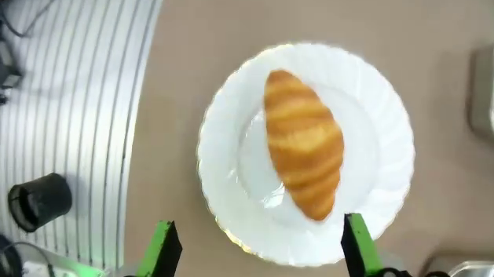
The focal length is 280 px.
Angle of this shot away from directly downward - 4 degrees
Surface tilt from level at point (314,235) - 8 degrees
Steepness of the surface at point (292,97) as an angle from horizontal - 18 degrees
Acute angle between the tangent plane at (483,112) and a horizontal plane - 78 degrees
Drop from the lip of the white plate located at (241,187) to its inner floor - 0.4 inches
